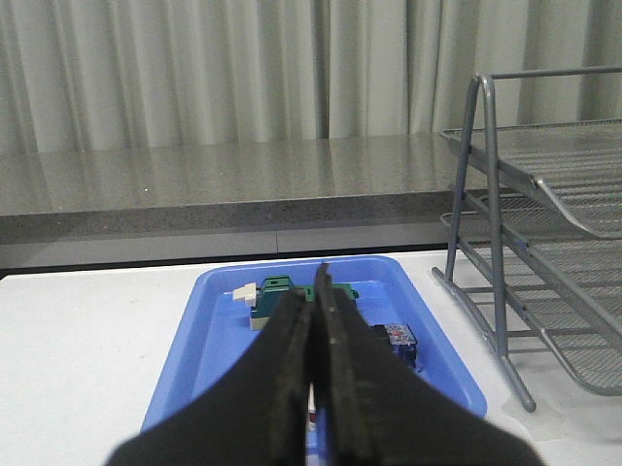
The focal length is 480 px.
The blue plastic tray at (209, 330) closer than 60 centimetres to the fingertips?
=> Yes
